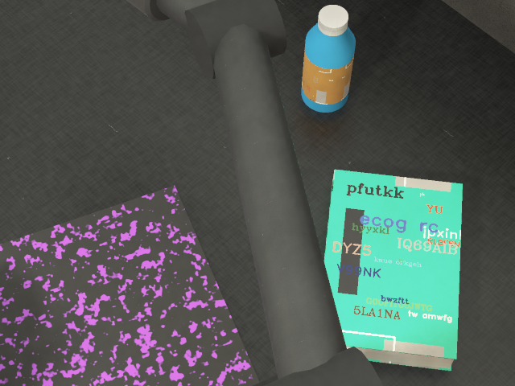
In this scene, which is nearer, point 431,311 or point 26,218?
point 431,311

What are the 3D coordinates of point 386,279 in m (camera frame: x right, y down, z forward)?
(0.124, 0.083, 1.044)

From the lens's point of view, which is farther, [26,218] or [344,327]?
[26,218]

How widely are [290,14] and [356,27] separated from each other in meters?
0.08

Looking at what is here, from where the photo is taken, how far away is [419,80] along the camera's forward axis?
3.946ft

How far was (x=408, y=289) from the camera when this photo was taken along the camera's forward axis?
3.408ft

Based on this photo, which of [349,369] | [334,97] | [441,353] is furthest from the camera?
[334,97]

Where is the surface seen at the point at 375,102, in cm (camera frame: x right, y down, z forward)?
(12.9, -9.9, 118.7)

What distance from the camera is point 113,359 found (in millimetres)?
1030

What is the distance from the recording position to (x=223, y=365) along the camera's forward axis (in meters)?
1.03

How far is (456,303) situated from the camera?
1032 millimetres

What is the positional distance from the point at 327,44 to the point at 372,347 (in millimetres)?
307

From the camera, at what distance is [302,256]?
700mm

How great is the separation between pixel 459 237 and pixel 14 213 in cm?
45.1

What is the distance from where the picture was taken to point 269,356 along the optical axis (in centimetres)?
103.5

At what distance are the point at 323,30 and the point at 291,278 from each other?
45.1 centimetres

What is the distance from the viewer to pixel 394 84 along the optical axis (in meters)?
1.20

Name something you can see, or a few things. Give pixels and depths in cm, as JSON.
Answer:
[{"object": "book", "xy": [396, 266], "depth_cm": 105.1}]
